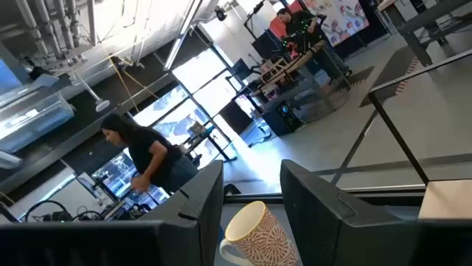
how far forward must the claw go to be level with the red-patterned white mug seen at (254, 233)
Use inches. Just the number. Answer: 7.6
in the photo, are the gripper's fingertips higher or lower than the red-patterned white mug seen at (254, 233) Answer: higher
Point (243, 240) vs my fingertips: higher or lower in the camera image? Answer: lower
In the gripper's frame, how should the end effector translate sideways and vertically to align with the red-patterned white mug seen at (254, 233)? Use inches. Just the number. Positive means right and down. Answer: (0.7, 8.5)
